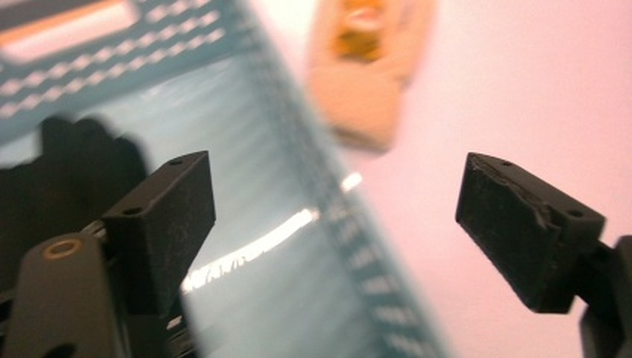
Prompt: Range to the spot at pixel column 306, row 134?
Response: That's 173 millimetres.

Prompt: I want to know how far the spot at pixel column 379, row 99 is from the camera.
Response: The spot at pixel column 379, row 99 sits about 232 millimetres away.

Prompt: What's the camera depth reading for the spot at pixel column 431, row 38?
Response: Roughly 278 millimetres from the viewpoint.

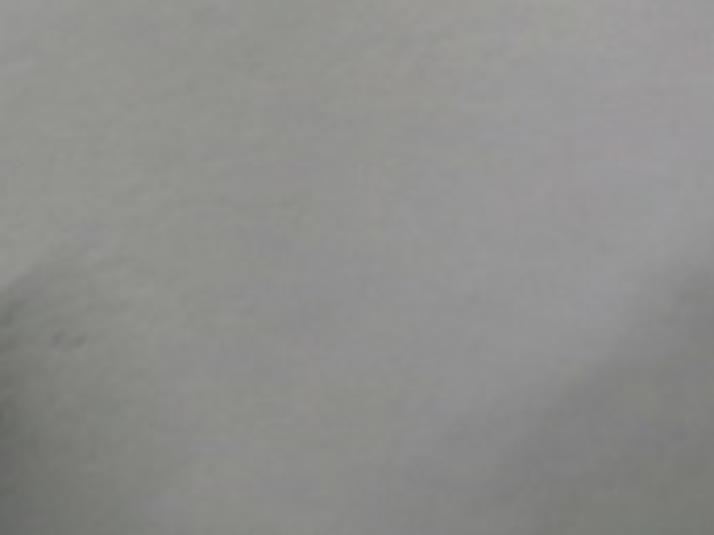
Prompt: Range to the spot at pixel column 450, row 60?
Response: That's 118 millimetres.

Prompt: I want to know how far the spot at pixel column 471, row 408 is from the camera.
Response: The spot at pixel column 471, row 408 sits about 99 millimetres away.

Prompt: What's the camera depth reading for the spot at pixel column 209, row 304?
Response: Roughly 102 millimetres from the viewpoint.

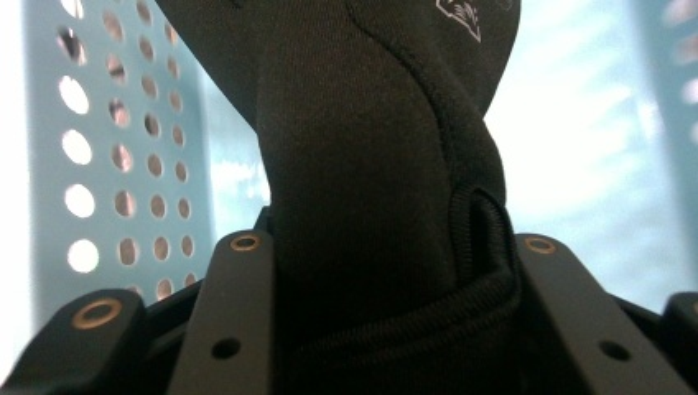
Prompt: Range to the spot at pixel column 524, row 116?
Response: That's 152 millimetres.

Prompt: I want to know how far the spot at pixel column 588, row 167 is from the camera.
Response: The spot at pixel column 588, row 167 sits about 147 millimetres away.

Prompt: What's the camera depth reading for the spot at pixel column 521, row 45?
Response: Roughly 154 millimetres from the viewpoint.

